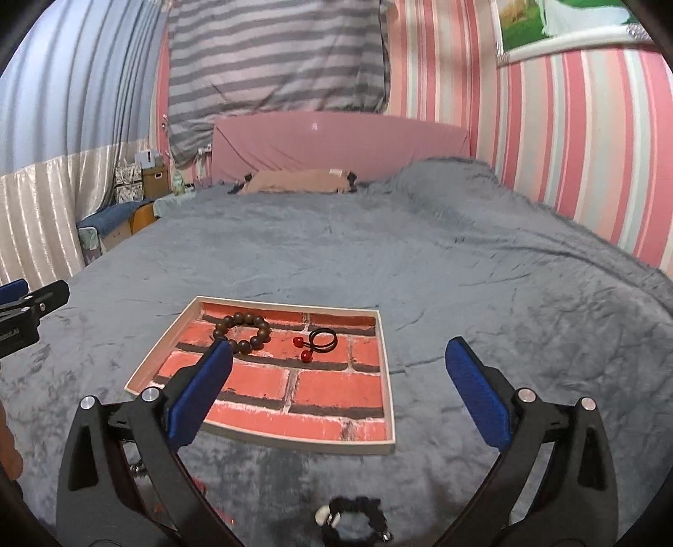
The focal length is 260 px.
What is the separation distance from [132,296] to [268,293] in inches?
13.41

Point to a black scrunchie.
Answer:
(358, 522)

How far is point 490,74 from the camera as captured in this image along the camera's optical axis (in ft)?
4.040

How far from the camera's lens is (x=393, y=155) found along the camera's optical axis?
173.7 centimetres

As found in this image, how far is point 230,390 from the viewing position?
0.297 m

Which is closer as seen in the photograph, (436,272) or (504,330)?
(504,330)

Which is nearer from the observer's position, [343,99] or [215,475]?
[215,475]

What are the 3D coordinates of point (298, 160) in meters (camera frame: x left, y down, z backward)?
(0.279, -0.778, -1.762)

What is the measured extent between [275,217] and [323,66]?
1.351 meters

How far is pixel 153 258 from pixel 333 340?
0.618 metres

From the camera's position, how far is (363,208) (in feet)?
3.851

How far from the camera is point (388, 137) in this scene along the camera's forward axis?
1.711 m

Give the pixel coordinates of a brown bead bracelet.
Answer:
(244, 333)

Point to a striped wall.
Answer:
(589, 147)

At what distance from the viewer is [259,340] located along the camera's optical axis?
37.7 centimetres

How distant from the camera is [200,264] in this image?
62.6cm

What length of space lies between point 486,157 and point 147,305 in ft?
6.707

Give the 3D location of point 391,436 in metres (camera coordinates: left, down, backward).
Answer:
(-0.057, 0.173, -0.223)

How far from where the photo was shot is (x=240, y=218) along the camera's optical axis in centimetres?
100.6

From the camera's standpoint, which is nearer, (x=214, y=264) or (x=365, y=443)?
(x=365, y=443)
